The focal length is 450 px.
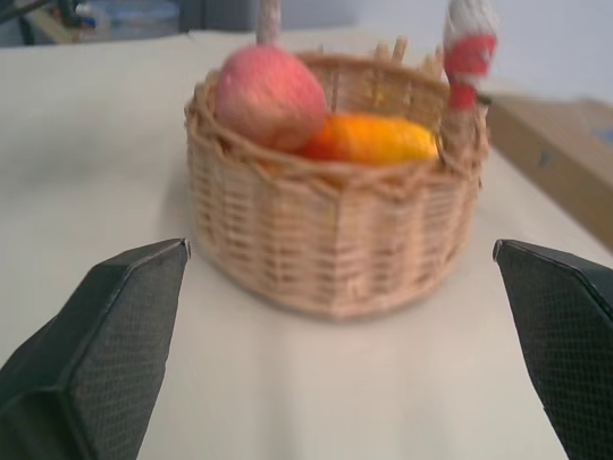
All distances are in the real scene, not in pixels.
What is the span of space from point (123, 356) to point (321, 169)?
0.501 ft

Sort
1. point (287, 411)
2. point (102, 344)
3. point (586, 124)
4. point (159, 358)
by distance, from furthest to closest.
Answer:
point (586, 124) > point (287, 411) > point (159, 358) > point (102, 344)

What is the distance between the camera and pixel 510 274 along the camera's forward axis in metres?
0.094

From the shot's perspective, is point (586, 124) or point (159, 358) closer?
point (159, 358)

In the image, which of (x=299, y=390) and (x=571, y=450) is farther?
(x=299, y=390)

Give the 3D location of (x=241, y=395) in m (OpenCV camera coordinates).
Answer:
(-0.031, 0.080, 0.215)

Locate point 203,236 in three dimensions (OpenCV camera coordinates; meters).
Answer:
(-0.062, 0.004, 0.273)

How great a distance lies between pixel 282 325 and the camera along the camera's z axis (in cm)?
25.4

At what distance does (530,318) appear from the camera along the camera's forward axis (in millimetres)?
85

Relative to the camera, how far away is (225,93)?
9.79 inches

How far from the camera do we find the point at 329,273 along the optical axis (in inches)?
9.24

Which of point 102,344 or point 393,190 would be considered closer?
point 102,344

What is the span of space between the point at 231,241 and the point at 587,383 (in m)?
0.206

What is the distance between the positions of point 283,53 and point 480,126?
0.387ft

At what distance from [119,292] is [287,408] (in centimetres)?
16.3

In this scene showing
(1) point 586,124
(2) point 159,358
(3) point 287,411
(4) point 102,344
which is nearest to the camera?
(4) point 102,344

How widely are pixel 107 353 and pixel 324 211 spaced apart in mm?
161

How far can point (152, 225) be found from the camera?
325mm

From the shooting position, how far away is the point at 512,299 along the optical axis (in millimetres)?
93

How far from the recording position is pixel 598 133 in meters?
0.478

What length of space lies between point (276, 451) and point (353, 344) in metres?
0.073

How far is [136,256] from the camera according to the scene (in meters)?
0.081

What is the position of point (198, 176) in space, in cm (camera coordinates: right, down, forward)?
(-6.1, -3.0, 25.8)
